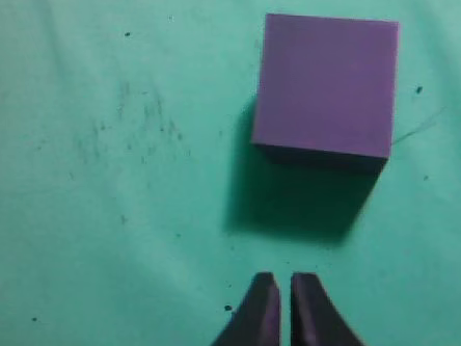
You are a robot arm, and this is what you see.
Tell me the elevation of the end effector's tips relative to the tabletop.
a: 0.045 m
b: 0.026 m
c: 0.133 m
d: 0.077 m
c: 0.133 m
